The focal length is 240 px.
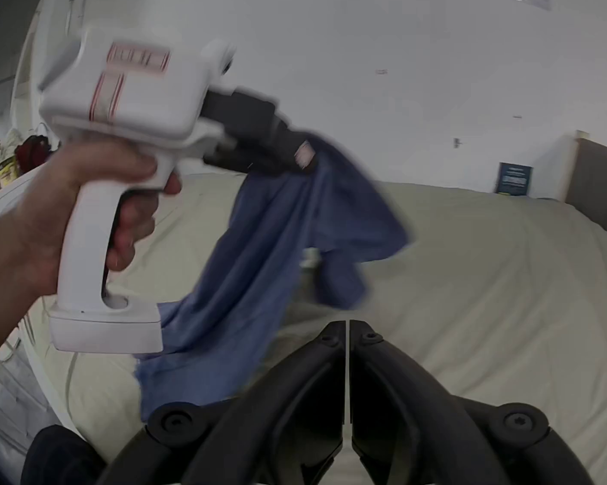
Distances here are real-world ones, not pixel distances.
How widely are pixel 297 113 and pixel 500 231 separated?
0.956 m

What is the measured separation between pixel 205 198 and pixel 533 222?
3.894 feet

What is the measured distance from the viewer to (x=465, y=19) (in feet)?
1.743

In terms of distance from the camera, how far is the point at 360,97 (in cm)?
88.7

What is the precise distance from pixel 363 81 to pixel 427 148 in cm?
40.0

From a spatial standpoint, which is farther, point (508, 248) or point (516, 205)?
point (516, 205)

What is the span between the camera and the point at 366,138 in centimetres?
96.9

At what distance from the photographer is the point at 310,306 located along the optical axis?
0.427 meters

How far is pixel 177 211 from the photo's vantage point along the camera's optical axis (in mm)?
844

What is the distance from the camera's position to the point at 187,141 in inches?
5.18

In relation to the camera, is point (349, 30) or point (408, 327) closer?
point (408, 327)

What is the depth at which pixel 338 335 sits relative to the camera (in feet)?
0.308

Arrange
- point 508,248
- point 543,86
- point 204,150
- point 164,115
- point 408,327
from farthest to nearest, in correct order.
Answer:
1. point 543,86
2. point 508,248
3. point 408,327
4. point 204,150
5. point 164,115

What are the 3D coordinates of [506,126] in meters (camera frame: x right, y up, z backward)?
(0.832, 0.483, -0.693)

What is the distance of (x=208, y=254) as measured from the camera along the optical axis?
0.591 m

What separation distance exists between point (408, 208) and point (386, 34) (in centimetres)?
73.7

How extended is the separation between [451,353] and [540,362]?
15.9 cm

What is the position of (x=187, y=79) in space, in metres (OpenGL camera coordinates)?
(-0.072, 0.091, -0.113)

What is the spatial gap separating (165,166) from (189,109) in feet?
0.136

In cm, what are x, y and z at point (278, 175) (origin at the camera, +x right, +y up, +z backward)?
(-2.3, 5.8, -20.7)

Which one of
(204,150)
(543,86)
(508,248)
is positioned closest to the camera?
(204,150)

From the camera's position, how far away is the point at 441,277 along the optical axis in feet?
1.422

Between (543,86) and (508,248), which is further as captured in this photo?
(543,86)
